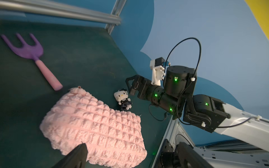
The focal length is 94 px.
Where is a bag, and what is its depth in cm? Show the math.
Location: (94, 125)
Opposite edges: (50, 110), (145, 157)
Size in the image = √((145 − 50)² + (157 − 110)²) = 106 px
Real size ≈ 25.3 cm
Distance = focal length × real size ÷ size in the image = 94 × 25.3 ÷ 106 = 22.4 cm
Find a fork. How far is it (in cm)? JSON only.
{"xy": [29, 50], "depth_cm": 28.6}
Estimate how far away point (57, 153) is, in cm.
24.7
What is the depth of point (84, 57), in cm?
41.6
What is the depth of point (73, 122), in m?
0.19
